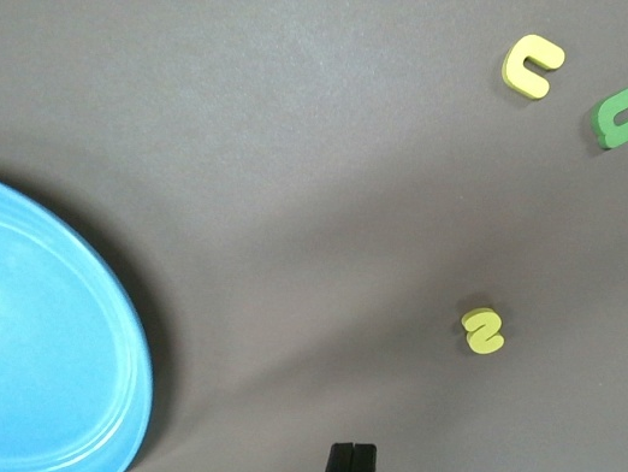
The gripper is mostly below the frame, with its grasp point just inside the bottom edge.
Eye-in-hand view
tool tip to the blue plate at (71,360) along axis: 3in.
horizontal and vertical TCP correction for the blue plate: 6in left, then 1in up.
